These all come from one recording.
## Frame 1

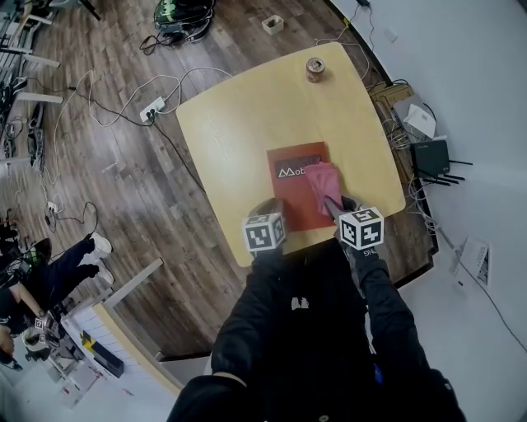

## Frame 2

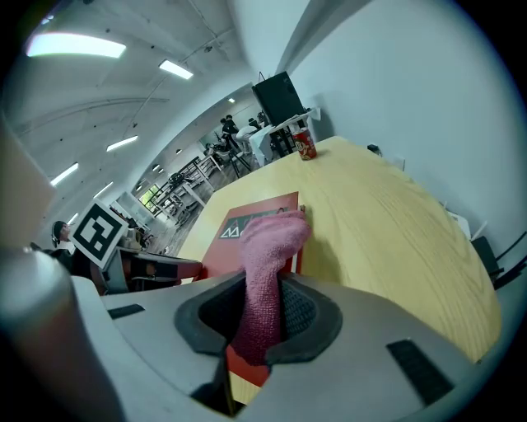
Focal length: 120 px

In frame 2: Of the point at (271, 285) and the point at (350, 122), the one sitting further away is the point at (350, 122).
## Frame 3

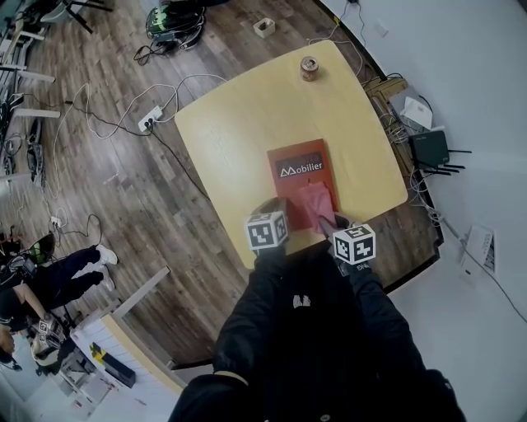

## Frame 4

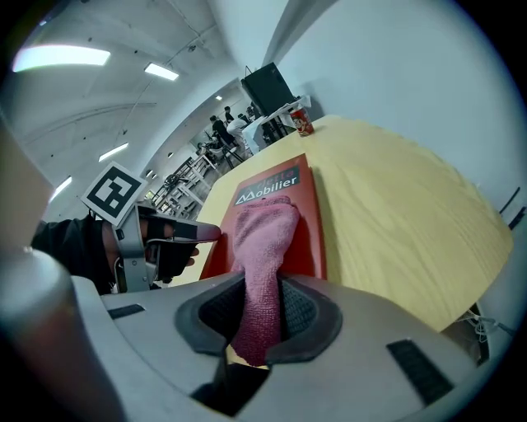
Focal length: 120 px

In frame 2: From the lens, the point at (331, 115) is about 107.4 centimeters away.
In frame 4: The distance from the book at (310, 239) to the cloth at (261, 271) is 5.5 centimeters.
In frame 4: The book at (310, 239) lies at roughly 11.4 centimeters from the camera.
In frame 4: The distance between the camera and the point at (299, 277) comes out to 8.8 centimeters.
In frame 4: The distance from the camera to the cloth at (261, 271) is 9.4 centimeters.
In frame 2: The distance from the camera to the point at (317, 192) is 23.9 centimeters.
